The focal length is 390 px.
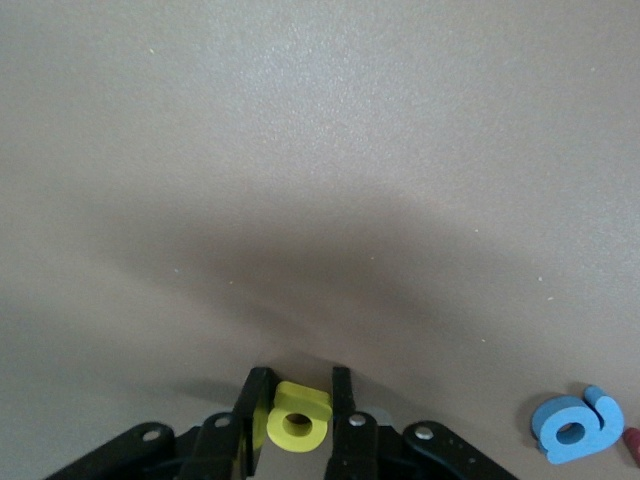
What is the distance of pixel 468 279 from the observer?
0.148 metres

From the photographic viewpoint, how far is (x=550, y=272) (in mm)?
147

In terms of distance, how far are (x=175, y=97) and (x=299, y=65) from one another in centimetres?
4.5

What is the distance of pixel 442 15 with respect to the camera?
0.130 metres

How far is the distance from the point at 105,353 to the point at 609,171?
205mm

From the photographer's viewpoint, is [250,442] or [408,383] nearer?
[250,442]

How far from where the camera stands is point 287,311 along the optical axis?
15.1cm

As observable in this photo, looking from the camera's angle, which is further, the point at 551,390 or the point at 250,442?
the point at 551,390

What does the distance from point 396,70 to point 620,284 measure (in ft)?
0.388

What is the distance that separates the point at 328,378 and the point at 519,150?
11.3cm

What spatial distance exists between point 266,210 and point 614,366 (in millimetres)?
152

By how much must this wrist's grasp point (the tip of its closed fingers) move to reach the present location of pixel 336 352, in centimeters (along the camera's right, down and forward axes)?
(1.6, -1.9, -1.0)

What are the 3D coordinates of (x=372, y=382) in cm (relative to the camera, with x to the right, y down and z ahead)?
(2.0, 5.6, 15.7)

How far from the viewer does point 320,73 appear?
0.134 meters

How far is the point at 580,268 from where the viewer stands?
147 mm

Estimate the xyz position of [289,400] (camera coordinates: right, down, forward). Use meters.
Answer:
(-0.013, 0.060, 0.150)

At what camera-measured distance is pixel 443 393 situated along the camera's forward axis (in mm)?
157

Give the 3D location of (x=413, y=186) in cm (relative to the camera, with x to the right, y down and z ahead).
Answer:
(3.3, -2.1, 14.1)

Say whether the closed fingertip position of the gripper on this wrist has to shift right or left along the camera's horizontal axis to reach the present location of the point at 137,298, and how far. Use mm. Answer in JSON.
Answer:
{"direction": "left", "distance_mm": 62}

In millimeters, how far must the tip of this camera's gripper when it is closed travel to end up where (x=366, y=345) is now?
37

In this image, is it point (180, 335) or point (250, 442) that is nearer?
point (250, 442)

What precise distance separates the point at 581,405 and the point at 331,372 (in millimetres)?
100

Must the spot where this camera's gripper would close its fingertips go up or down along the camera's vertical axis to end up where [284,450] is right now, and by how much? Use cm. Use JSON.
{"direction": "down", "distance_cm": 2.5}

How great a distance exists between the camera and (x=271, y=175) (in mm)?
141

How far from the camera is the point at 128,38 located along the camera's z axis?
0.432ft
